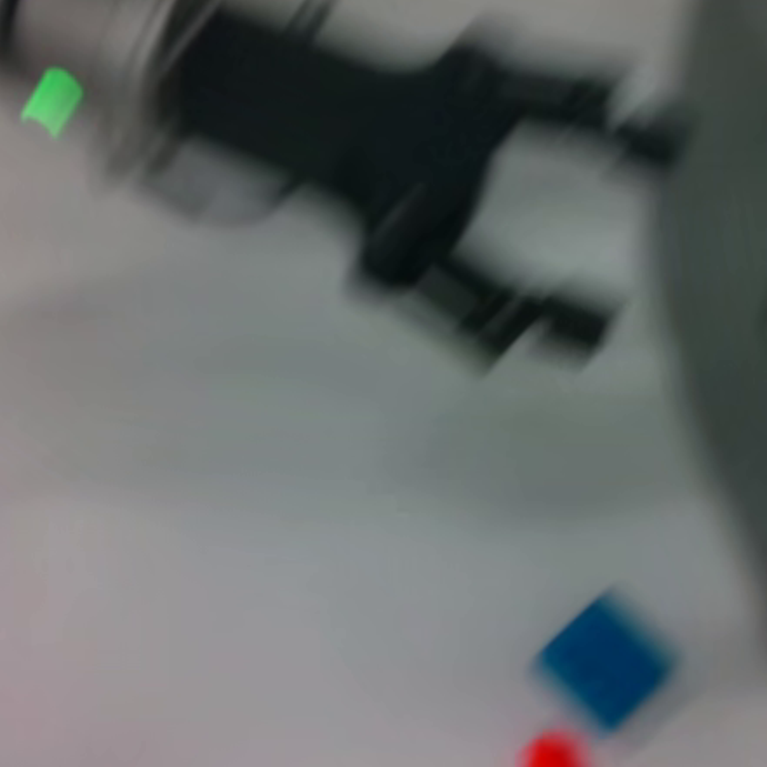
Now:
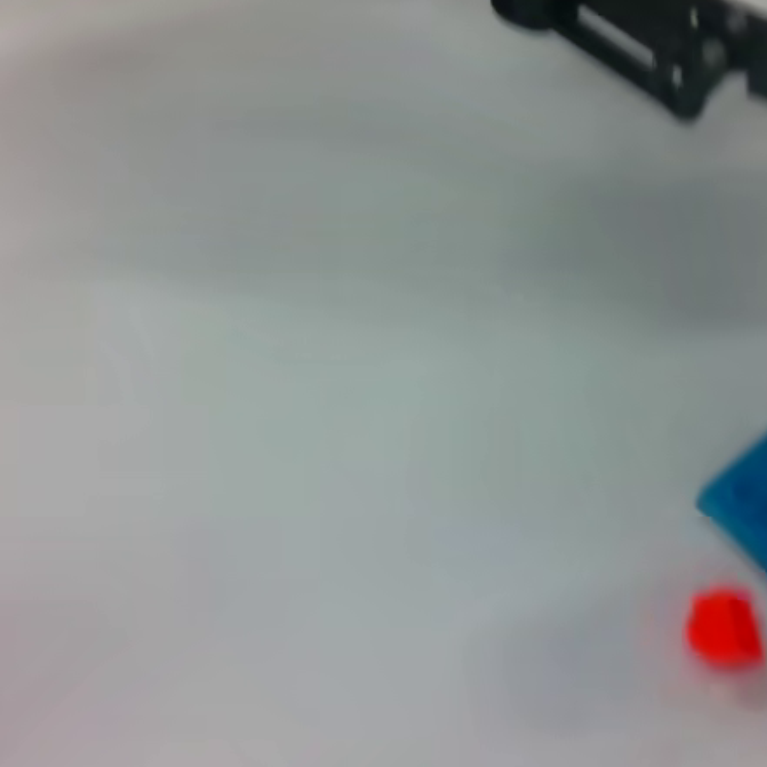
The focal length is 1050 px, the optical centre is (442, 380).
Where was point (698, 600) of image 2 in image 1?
[526, 749]
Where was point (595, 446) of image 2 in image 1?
[451, 616]
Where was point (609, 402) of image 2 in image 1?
[463, 578]
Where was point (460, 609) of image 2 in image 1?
[332, 765]
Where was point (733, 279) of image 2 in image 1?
[565, 471]
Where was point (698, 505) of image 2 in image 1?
[533, 663]
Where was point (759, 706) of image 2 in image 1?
out of view
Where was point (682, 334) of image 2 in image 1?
[524, 519]
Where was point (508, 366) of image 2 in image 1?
[379, 550]
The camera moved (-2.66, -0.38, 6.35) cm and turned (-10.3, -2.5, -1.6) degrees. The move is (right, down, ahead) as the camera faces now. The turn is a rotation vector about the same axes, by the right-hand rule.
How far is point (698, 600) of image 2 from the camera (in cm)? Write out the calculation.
Same point in image 1: (526, 749)
Lens distortion: small
With the camera's turn undone = (526, 749) rotated by (10.3, 2.5, 1.6) degrees = (560, 551)
Shift in x = 560 - 698 = -138 px
Pixels from centre = 560 - 442 = 118 px
Depth = (focal length * move right - pixels from centre * move ahead) / shift = (1050 * (-2.66) - 118 * 6.35) / (-138) = (-2793 - 749.3) / (-138) = -3542.3 / (-138) = 25.7 cm
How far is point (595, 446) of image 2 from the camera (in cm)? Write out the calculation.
Same point in image 1: (451, 616)
Lens distortion: small
With the camera's turn undone = (451, 616) rotated by (10.3, 2.5, 1.6) degrees = (492, 424)
Shift in x = 492 - 595 = -103 px
Pixels from centre = 492 - 442 = 50 px
Depth = (focal length * move right - pixels from centre * move ahead) / shift = (1050 * (-2.66) - 50 * 6.35) / (-103) = (-2793 - 317.5) / (-103) = -3110.5 / (-103) = 30.2 cm
